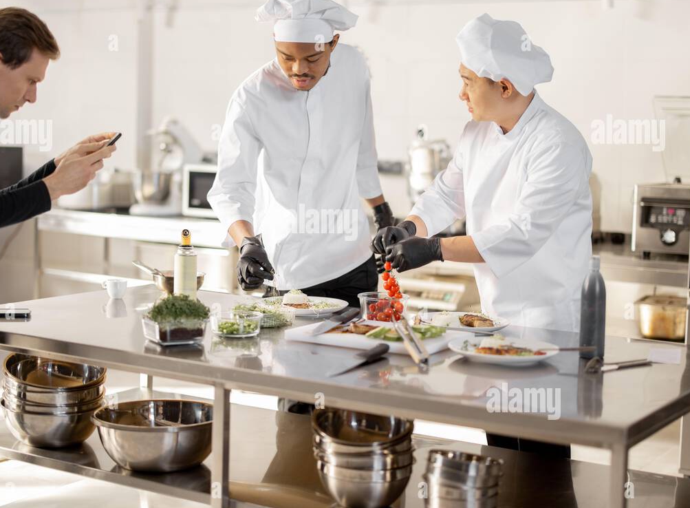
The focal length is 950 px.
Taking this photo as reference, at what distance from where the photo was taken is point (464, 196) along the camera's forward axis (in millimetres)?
3270

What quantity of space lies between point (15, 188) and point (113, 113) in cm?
438

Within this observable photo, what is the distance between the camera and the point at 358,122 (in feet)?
11.7

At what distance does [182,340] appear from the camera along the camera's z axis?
96.7 inches

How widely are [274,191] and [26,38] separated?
1061 mm

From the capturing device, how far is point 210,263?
605 cm

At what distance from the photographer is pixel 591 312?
2.41 metres

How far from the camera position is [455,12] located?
18.8ft

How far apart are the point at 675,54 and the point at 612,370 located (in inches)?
131

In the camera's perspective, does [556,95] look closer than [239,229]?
No

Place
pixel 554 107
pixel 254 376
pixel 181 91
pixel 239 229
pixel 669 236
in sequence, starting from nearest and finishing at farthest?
pixel 254 376 < pixel 239 229 < pixel 669 236 < pixel 554 107 < pixel 181 91

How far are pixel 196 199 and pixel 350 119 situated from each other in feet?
9.26

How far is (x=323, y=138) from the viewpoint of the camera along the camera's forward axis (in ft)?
11.3

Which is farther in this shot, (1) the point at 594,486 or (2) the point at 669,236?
(2) the point at 669,236

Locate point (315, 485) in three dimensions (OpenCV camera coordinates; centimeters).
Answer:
(-8, 62, 256)

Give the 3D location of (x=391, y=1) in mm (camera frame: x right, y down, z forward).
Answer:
(285, -1568, 5929)

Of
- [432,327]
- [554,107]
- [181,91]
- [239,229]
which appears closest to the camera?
[432,327]

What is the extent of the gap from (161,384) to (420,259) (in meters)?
3.32

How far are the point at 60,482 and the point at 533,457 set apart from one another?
6.85 ft

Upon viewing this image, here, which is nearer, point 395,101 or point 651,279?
point 651,279

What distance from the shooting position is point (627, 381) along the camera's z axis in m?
2.24

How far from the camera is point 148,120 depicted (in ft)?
22.7

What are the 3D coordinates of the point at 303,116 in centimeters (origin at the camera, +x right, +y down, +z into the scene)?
(-15, -49, 342)
